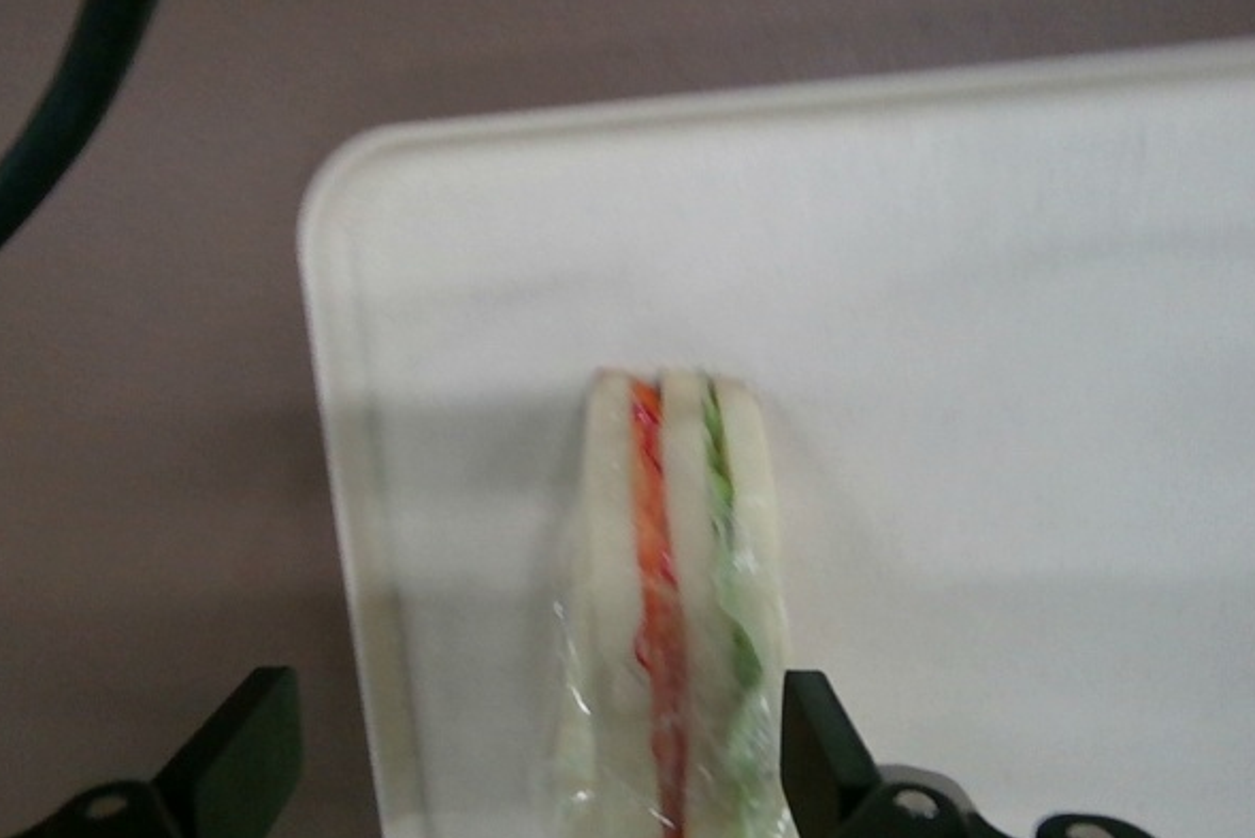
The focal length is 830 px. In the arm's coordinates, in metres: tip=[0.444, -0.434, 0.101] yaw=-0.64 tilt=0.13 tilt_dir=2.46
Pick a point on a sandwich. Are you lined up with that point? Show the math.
Sandwich: pixel (680, 638)
Where the gripper would land: (571, 622)
Gap right in the image ≈ 0.026 m
Gap up in the image ≈ -0.001 m
Image right, in the arm's axes = (cos(yaw), sin(yaw)) = (cos(-0.64), sin(-0.64)) = (0.802, -0.597)
Image up, in the arm's axes = (-sin(yaw), cos(yaw)) = (0.597, 0.802)
Move = gap right × image right + gap up × image up = 0.026 × (0.802, -0.597) + (-0.001) × (0.597, 0.802) = (0.020, -0.016) m
New position = tip + move = (0.444, -0.434) + (0.020, -0.016) = (0.464, -0.450) m
Distance to move = √(0.020² + (-0.016)²) = 0.026 m
Lined up (within 0.02 m)? 0.026 ≥ 0.02, so no
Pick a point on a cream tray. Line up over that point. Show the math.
Cream tray: pixel (985, 299)
Where the gripper would land: (571, 622)
Gap right in the image ≈ 0.108 m
Gap up in the image ≈ 0.071 m
Image right, in the arm's axes = (cos(yaw), sin(yaw)) = (cos(-0.64), sin(-0.64)) = (0.802, -0.597)
Image up, in the arm's axes = (-sin(yaw), cos(yaw)) = (0.597, 0.802)
Move = gap right × image right + gap up × image up = 0.108 × (0.802, -0.597) + 0.071 × (0.597, 0.802) = (0.129, -0.008) m
New position = tip + move = (0.444, -0.434) + (0.129, -0.008) = (0.573, -0.442) m
Distance to move = √(0.129² + (-0.008)²) = 0.129 m
Lined up already (within 0.02 m)? 0.129 ≥ 0.02, so no
